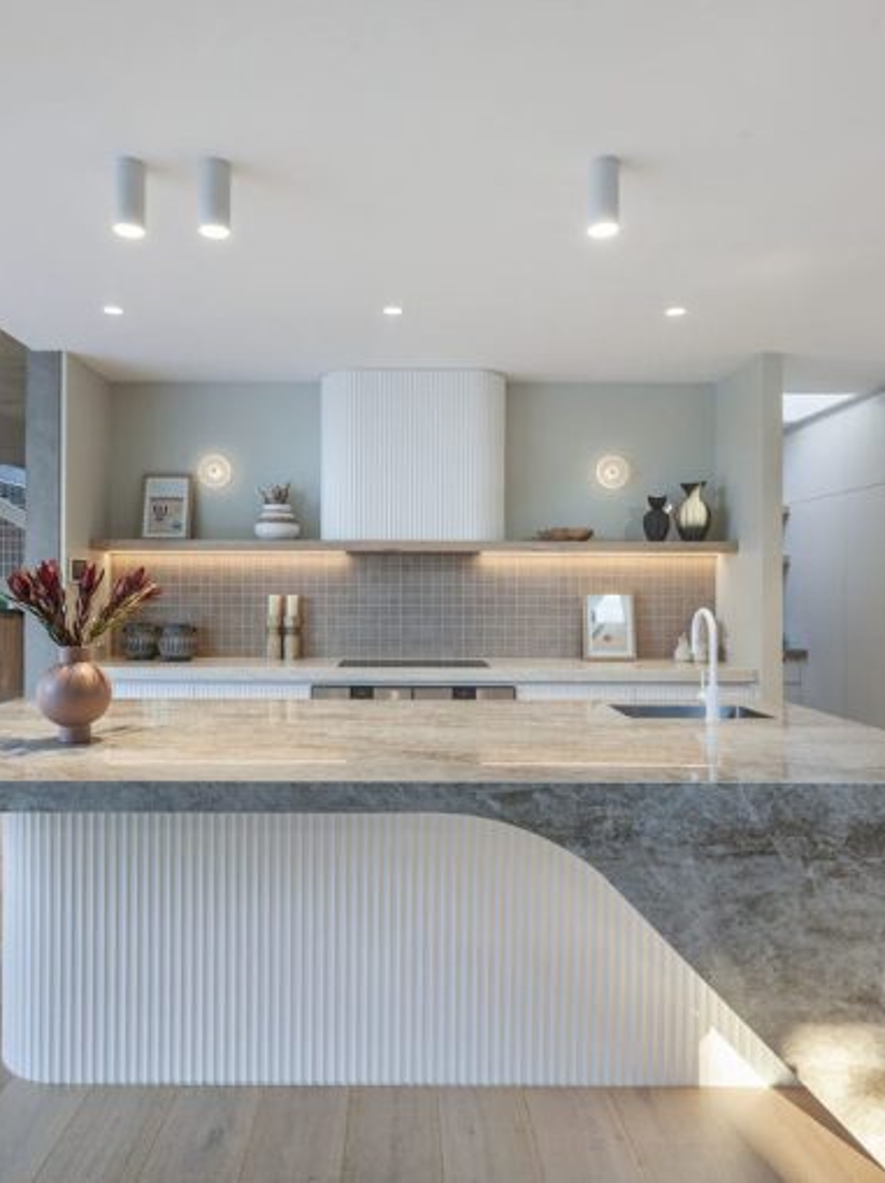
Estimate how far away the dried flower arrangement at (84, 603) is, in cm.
213.9
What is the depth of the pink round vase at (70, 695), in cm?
206.2
